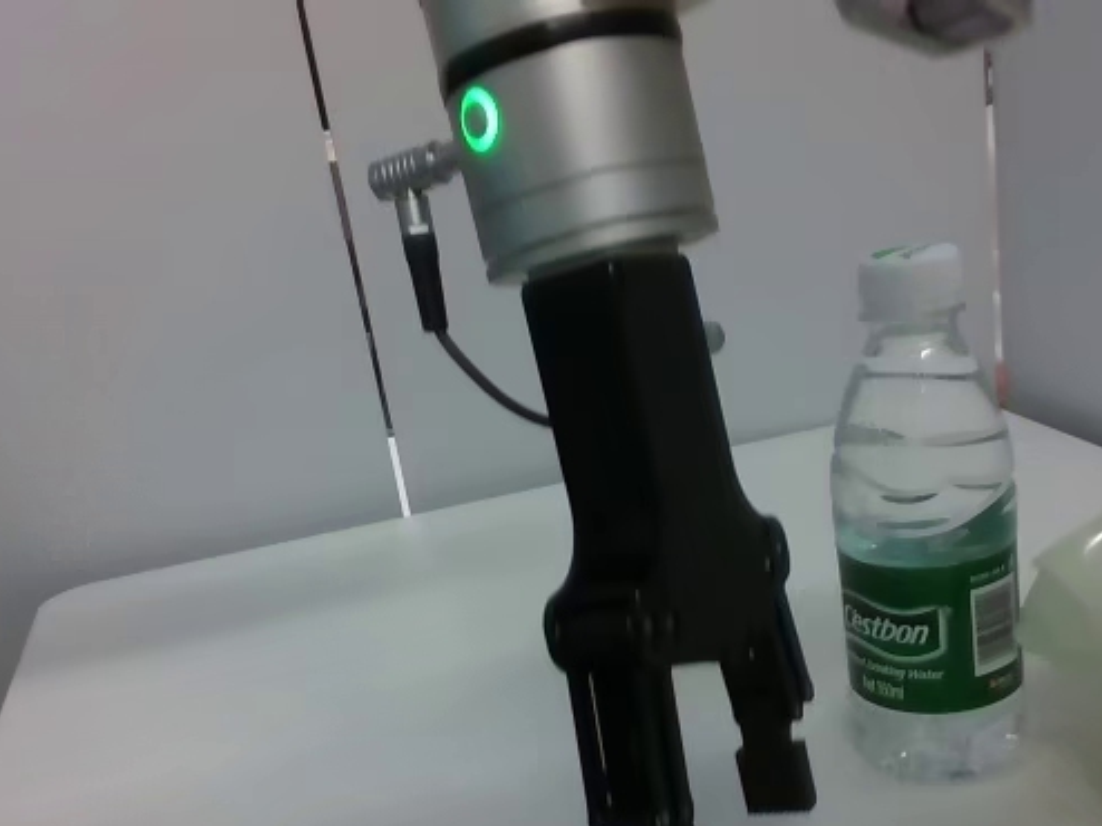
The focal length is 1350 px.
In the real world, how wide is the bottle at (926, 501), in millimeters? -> 57 millimeters
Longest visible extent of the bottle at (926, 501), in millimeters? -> 179 millimeters
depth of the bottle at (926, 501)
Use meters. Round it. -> 0.43 meters
